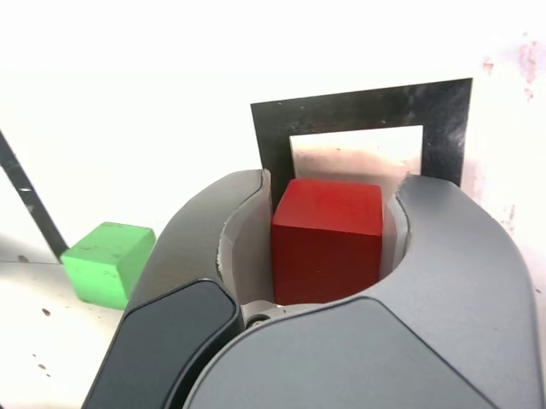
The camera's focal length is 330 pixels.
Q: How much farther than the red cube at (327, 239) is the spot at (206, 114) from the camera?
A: By about 5.8 centimetres.
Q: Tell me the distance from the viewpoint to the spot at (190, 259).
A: The camera is 7.9 centimetres from the spot at (190, 259).
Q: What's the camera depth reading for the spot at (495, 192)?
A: It's about 15.5 centimetres away.
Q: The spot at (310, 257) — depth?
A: I'd say 11.8 centimetres.
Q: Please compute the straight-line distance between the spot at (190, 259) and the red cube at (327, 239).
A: approx 5.2 centimetres
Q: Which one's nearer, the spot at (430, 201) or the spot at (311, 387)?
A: I'd say the spot at (311, 387).
